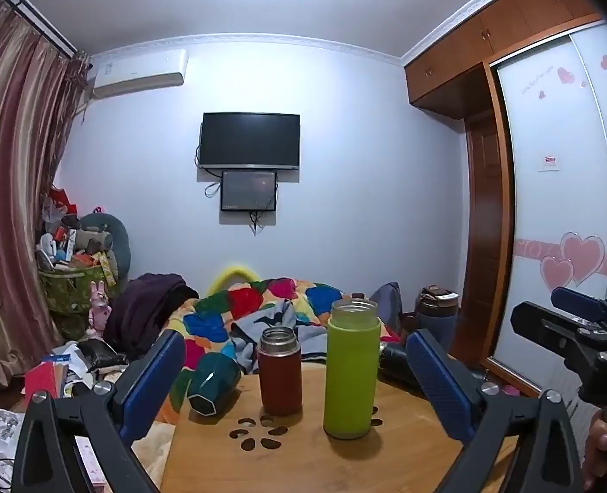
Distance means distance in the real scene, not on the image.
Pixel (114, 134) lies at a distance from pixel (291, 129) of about 1.46 meters.
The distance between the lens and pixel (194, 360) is 0.66 meters.
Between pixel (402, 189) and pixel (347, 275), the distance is 0.89 meters.
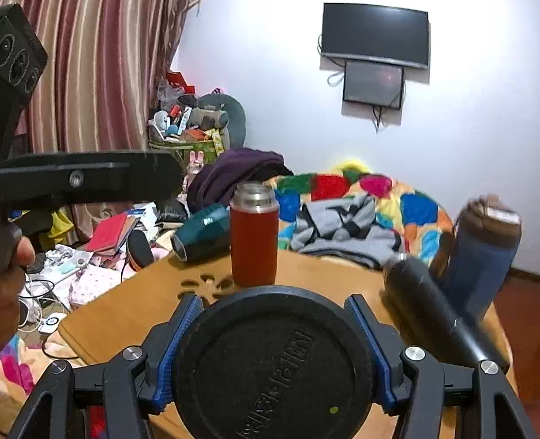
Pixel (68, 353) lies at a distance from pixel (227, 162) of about 0.86 meters.
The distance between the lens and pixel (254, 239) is 0.32 meters.
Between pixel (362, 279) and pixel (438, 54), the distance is 1.80 meters.
